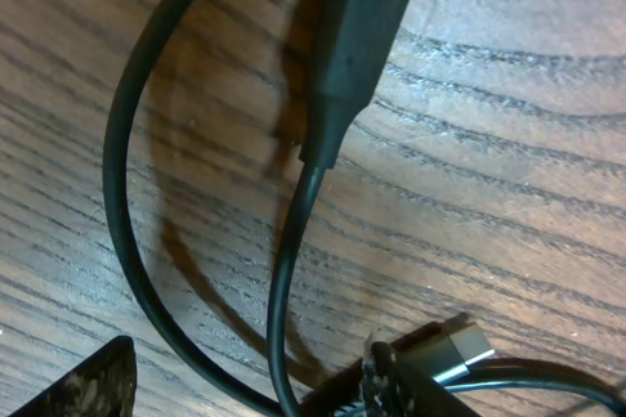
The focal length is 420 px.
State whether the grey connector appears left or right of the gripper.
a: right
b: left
a
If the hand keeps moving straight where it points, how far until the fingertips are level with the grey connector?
9 millimeters
